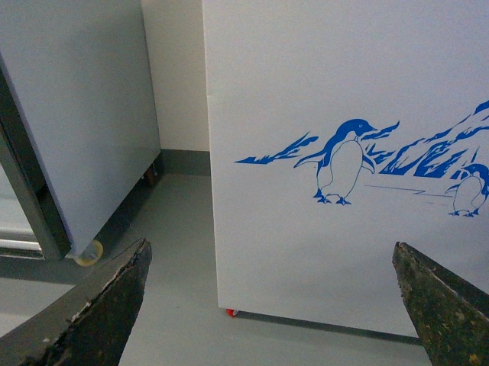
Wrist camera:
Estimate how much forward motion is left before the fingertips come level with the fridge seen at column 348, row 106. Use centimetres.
28.4 centimetres
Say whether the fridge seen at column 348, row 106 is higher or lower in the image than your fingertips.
higher
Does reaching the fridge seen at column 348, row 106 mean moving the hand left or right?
right
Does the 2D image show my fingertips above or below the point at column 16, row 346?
above
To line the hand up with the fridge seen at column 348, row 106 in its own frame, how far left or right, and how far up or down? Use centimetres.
right: 11.6 centimetres, down: 2.8 centimetres
